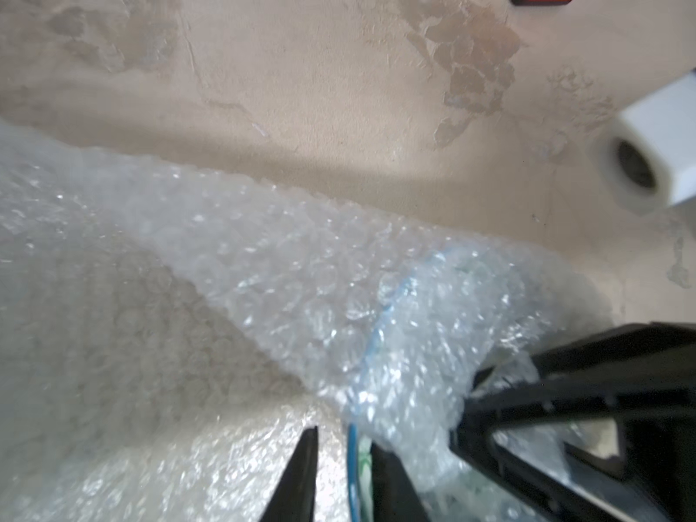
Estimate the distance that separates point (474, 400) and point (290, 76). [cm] Best guess: 16.2 cm.
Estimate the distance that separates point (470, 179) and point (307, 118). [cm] Best guess: 10.3 cm.
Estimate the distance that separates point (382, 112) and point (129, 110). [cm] Best guess: 12.1 cm.
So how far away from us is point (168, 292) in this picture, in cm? Estimated at 12.8 cm.
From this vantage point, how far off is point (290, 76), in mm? Close to 148 mm.
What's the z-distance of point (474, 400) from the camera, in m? Roughly 0.110 m.
